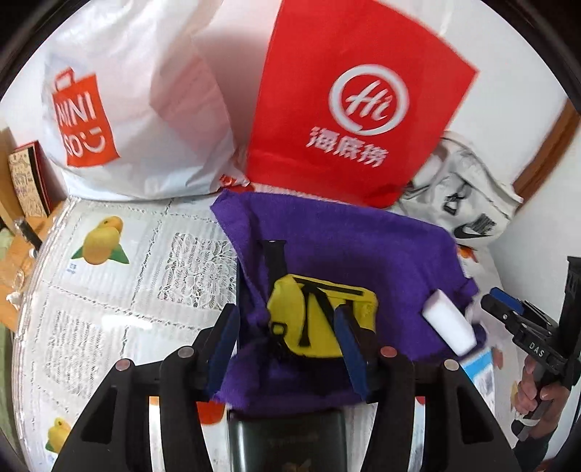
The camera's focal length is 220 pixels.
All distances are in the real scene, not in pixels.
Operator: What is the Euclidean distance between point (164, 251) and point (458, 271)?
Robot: 402 mm.
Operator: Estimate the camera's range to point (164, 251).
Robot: 207 mm.
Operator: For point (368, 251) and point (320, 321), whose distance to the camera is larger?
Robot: Point (368, 251).
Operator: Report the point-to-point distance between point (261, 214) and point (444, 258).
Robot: 294 mm.
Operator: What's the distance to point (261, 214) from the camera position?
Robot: 235 mm.
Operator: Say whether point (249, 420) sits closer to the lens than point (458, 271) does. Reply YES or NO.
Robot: YES.
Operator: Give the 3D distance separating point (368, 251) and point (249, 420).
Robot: 235 mm.
